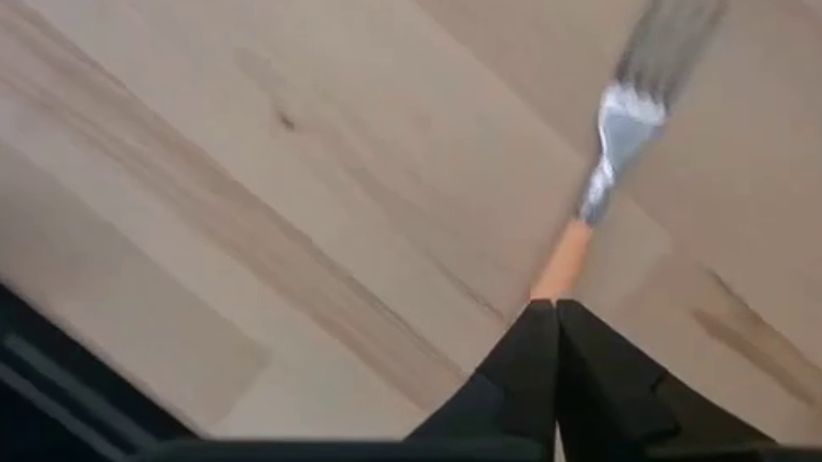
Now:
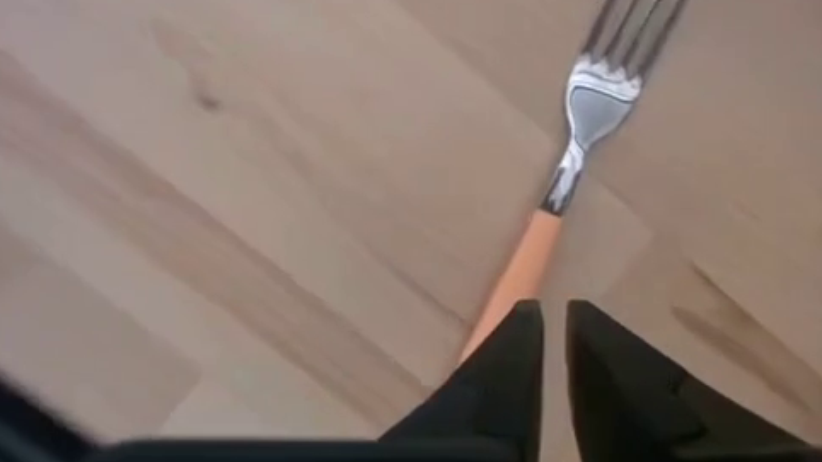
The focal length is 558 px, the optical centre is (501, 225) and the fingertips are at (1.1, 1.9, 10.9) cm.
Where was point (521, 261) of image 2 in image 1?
[557, 265]
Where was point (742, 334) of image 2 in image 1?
[757, 337]
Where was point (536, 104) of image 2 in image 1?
[571, 126]
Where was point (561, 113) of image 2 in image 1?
[594, 133]
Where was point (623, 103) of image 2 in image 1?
[649, 126]
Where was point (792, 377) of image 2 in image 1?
[803, 379]
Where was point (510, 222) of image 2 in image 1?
[547, 230]
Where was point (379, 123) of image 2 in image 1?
[434, 143]
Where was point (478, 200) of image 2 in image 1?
[519, 210]
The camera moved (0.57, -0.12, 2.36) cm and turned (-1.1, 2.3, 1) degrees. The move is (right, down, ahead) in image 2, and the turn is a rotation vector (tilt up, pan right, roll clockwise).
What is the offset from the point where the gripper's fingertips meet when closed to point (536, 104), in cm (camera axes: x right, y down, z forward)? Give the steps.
In image 1: (571, 126)
Lens distortion: small
Corrected for the turn = (571, 126) rotated by (1.1, -2.3, -1) degrees = (547, 114)
Parallax in x = 547 - 536 = 11 px
Pixels from centre = 547 - 501 = 46 px
Depth = (focal length * move right - pixels from centre * move ahead) / parallax = (558 * 0.57 - 46 * 2.36) / 11 = (318.06 - 108.56) / 11 = 209.5 / 11 = 19.0 cm
Right of the camera = (x - centre x) * depth / focal length = (536 - 501) * 19.0 / 558 = 1.2 cm
Down from the camera = (y - centre y) * depth / focal length = (104 - 225) * 19.0 / 558 = -4.1 cm
Offset = (right, down, depth) - fingertips = (1.2, -4.1, 19.0) - (1.1, 1.9, 10.9) = (0.1, -6.0, 8.1) cm
Between the fingers? no
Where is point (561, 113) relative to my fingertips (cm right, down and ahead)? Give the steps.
In image 1: (594, 133)
Lens distortion: small, but the parallax is too slight for a reliable depth
Estimated depth: about 18.3 cm
Right of the camera = (x - centre x) * depth / focal length = (561 - 501) * 18.3 / 558 = 2.0 cm
Down from the camera = (y - centre y) * depth / focal length = (113 - 225) * 18.3 / 558 = -3.7 cm
Offset = (right, down, depth) - fingertips = (2.0, -3.7, 18.3) - (1.1, 1.9, 10.9) = (0.9, -5.6, 7.4) cm
Between the fingers? no
